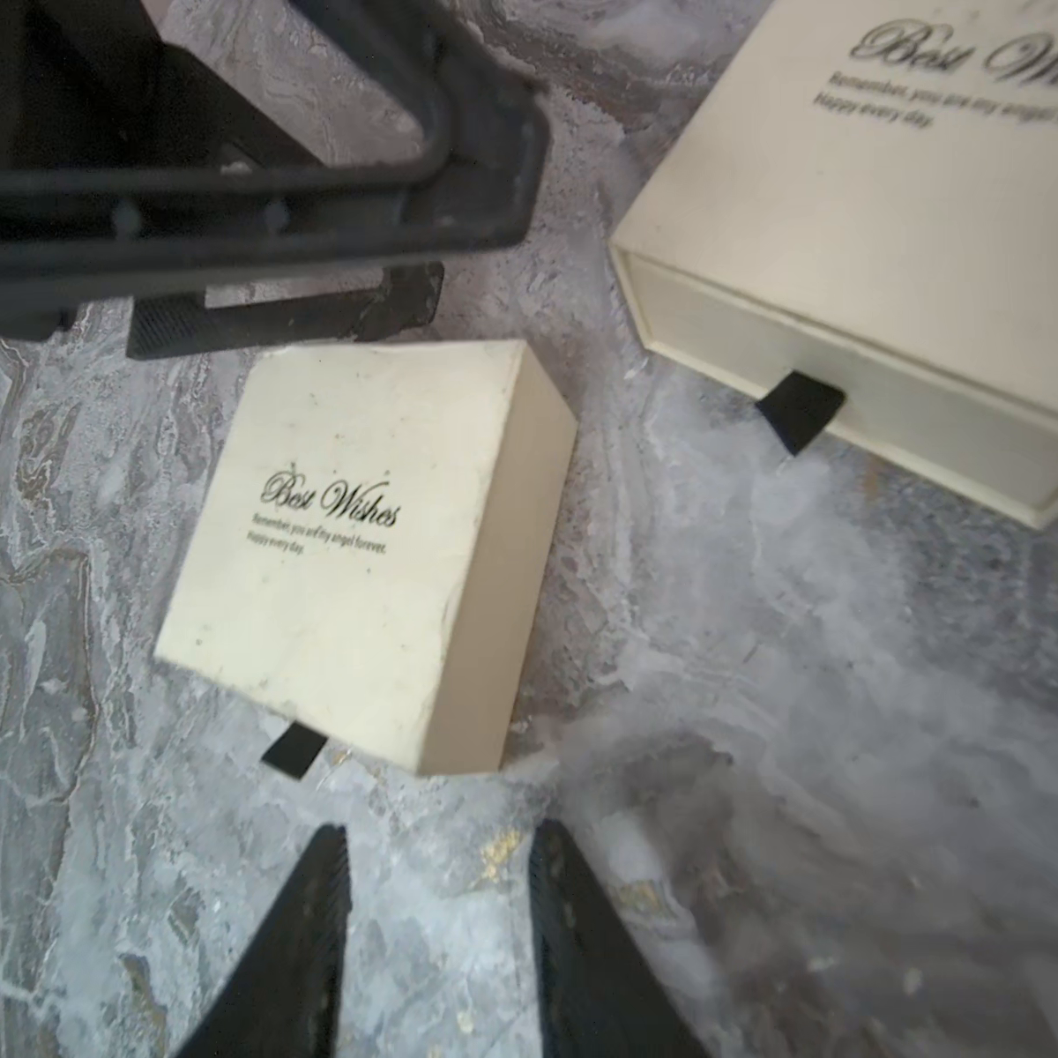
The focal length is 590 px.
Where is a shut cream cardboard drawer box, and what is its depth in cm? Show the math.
Location: (366, 569)
Opposite edges: (321, 734), (412, 345)
Span in pixels = sqrt((412 - 321)**2 + (734 - 345)**2) = 400 px
True span ~ 7.7 cm
Distance from the camera = focal length * true span / span in pixels = 590 * 7.7 / 400 = 11.4 cm
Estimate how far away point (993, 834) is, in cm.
9.0
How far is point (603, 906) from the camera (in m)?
0.074
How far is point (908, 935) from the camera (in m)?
0.091
